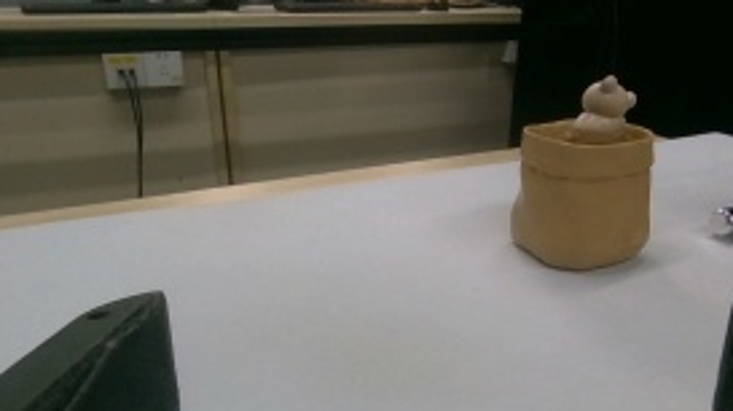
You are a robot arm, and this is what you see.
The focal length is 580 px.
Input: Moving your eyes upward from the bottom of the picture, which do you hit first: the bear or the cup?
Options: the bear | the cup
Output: the cup
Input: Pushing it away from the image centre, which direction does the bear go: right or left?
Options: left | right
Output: right
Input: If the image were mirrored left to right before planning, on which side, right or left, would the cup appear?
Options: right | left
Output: left
